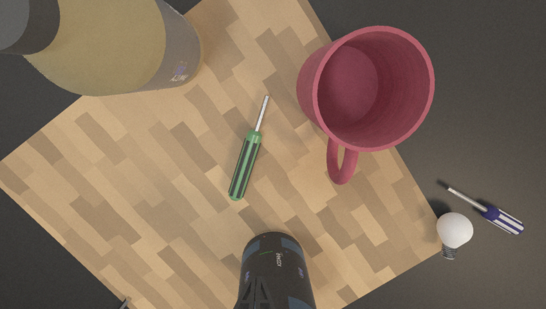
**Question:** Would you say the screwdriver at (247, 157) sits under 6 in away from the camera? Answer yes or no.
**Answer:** no

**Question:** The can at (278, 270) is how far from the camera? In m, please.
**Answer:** 0.233 m

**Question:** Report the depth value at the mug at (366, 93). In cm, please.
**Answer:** 25.9 cm

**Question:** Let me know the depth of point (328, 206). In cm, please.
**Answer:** 29.2 cm

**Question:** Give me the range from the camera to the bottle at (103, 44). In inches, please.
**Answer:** 4.5 in

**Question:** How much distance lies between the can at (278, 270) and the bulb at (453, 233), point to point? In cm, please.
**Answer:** 17.7 cm

